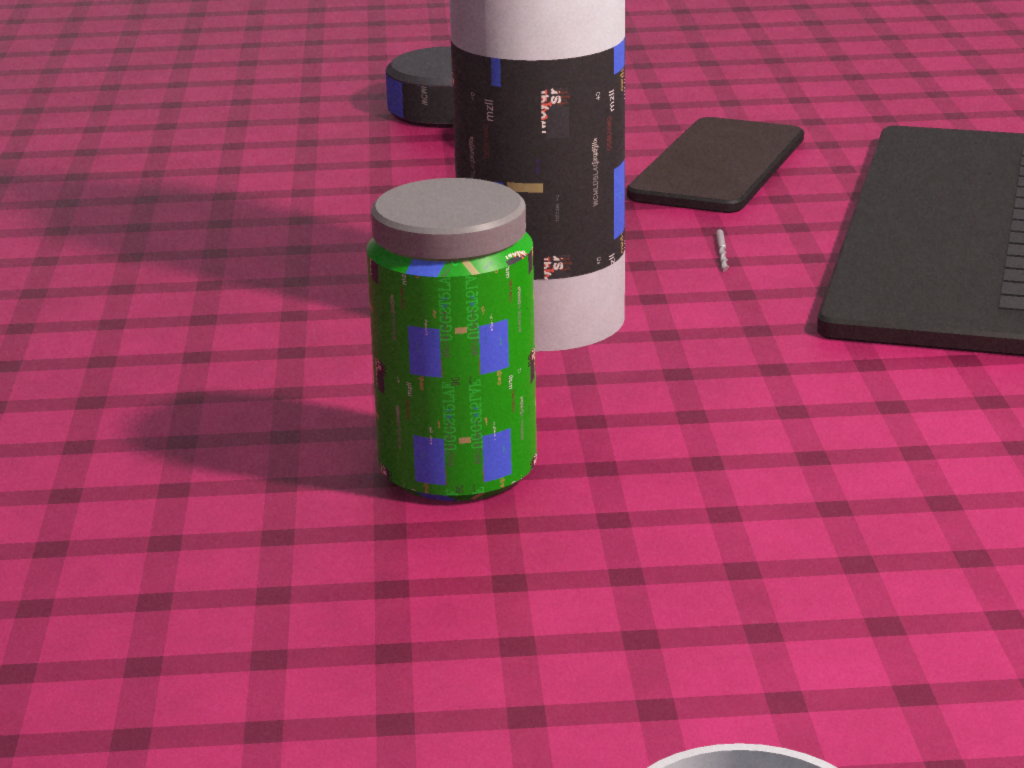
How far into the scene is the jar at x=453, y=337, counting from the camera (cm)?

89cm

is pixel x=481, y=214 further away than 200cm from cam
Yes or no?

No

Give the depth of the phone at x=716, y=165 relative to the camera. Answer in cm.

130cm

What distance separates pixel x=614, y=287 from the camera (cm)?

108cm

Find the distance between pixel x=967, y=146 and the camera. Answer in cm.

131cm

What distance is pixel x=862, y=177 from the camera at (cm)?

130cm

